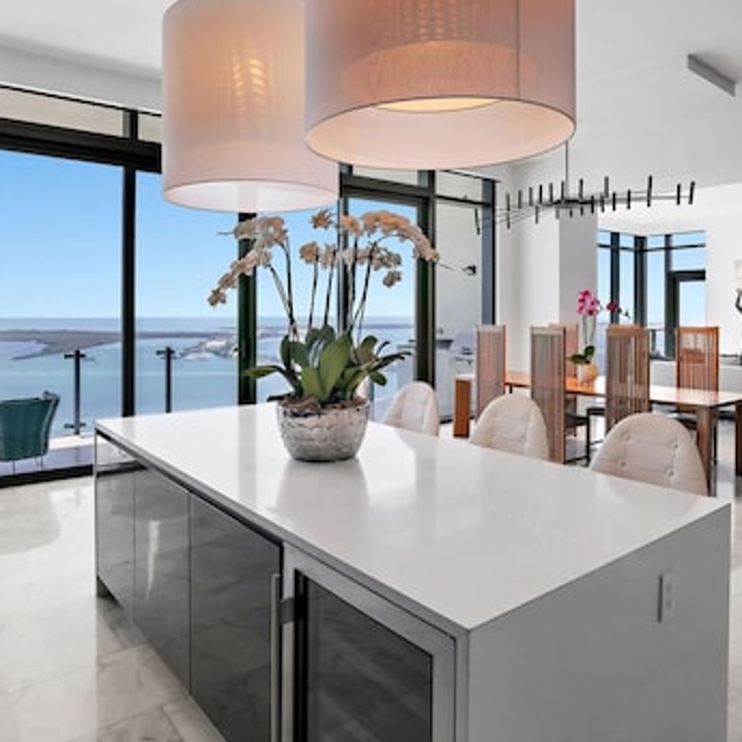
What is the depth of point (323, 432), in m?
2.041
